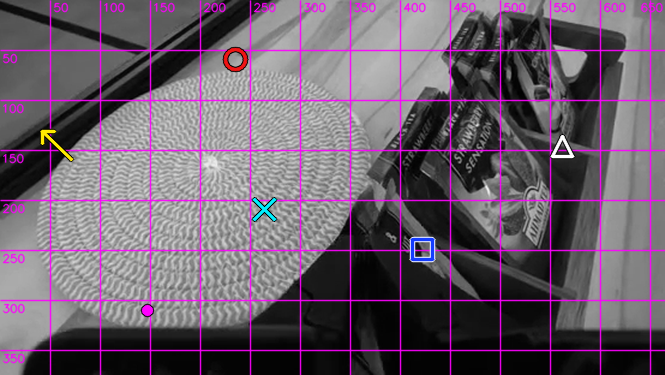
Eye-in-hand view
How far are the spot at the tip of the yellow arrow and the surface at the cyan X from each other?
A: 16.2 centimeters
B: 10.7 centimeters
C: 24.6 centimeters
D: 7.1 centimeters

A: 16.2 centimeters

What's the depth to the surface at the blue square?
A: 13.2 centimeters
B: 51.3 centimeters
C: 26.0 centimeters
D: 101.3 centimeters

A: 13.2 centimeters

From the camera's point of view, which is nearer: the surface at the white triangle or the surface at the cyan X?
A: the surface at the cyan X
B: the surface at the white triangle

B: the surface at the white triangle

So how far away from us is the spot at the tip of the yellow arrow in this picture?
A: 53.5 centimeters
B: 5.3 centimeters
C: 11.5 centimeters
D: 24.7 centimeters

D: 24.7 centimeters

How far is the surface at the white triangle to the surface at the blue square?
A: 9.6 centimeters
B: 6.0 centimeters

A: 9.6 centimeters

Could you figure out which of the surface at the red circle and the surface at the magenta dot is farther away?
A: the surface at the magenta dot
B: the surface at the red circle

B: the surface at the red circle

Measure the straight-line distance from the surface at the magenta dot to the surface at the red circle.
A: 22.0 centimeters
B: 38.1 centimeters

A: 22.0 centimeters

